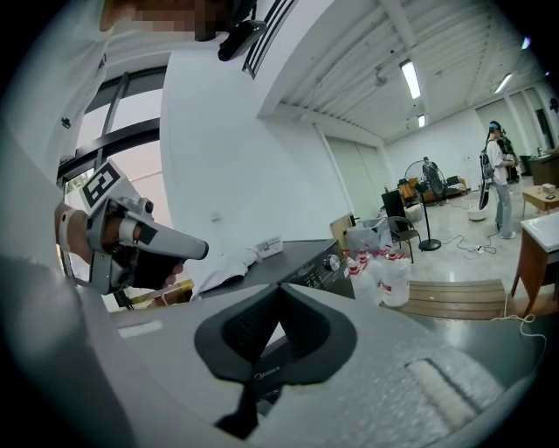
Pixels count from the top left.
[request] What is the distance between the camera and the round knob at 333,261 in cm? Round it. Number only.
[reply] 47
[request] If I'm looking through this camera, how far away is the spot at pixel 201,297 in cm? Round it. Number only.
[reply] 41
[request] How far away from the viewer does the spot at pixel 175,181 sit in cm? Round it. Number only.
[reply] 97
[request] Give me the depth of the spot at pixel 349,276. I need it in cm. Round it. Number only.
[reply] 54
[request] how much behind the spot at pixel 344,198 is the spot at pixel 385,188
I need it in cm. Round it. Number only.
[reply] 35
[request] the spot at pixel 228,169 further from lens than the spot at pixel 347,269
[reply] Yes
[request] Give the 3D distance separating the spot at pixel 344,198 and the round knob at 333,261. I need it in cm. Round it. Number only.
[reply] 184
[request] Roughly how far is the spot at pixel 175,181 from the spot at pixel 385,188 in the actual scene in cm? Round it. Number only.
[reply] 353
